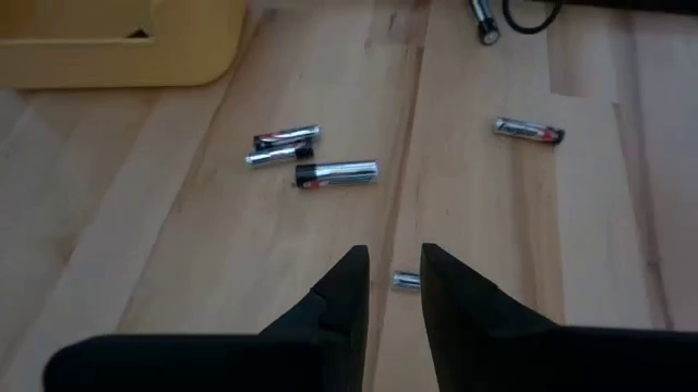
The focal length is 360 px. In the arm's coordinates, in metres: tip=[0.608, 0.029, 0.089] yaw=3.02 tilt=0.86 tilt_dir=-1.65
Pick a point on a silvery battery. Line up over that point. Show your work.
Silvery battery: pixel (406, 281)
Going straight down, the gripper lands at: (379, 313)
Gap right in the image ~ 0.015 m
Gap up in the image ~ 0.016 m
Image right, in the arm's axes = (cos(yaw), sin(yaw)) = (cos(3.02), sin(3.02)) = (-0.993, 0.121)
Image up, in the arm's axes = (-sin(yaw), cos(yaw)) = (-0.121, -0.993)
Move = gap right * image right + gap up * image up = 0.015 * (-0.993, 0.121) + 0.016 * (-0.121, -0.993) = (-0.017, -0.014) m
New position = tip + move = (0.608, 0.029) + (-0.017, -0.014) = (0.591, 0.015) m
Distance to move = sqrt((-0.017)**2 + (-0.014)**2) = 0.022 m
Lined up before the move (within 0.02 m)? 0.022 >= 0.02, so no
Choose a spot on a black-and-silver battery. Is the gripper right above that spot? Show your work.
Black-and-silver battery: pixel (343, 173)
Going straight down, the gripper lands at: (379, 313)
Gap right in the image ~ -0.020 m
Gap up in the image ~ 0.078 m
Image right, in the arm's axes = (cos(yaw), sin(yaw)) = (cos(3.02), sin(3.02)) = (-0.993, 0.121)
Image up, in the arm's axes = (-sin(yaw), cos(yaw)) = (-0.121, -0.993)
Move = gap right * image right + gap up * image up = -0.020 * (-0.993, 0.121) + 0.078 * (-0.121, -0.993) = (0.010, -0.080) m
New position = tip + move = (0.608, 0.029) + (0.010, -0.080) = (0.618, -0.051) m
Distance to move = sqrt(0.010**2 + (-0.080)**2) = 0.081 m
Lined up (within 0.02 m)? 0.081 >= 0.02, so no
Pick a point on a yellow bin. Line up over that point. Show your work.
Yellow bin: pixel (76, 43)
Going straight down, the gripper lands at: (379, 313)
Gap right in the image ~ -0.180 m
Gap up in the image ~ 0.147 m
Image right, in the arm's axes = (cos(yaw), sin(yaw)) = (cos(3.02), sin(3.02)) = (-0.993, 0.121)
Image up, in the arm's axes = (-sin(yaw), cos(yaw)) = (-0.121, -0.993)
Move = gap right * image right + gap up * image up = -0.180 * (-0.993, 0.121) + 0.147 * (-0.121, -0.993) = (0.161, -0.168) m
New position = tip + move = (0.608, 0.029) + (0.161, -0.168) = (0.769, -0.139) m
Distance to move = sqrt(0.161**2 + (-0.168)**2) = 0.233 m
Lined up before the move (within 0.02 m)? 0.233 >= 0.02, so no
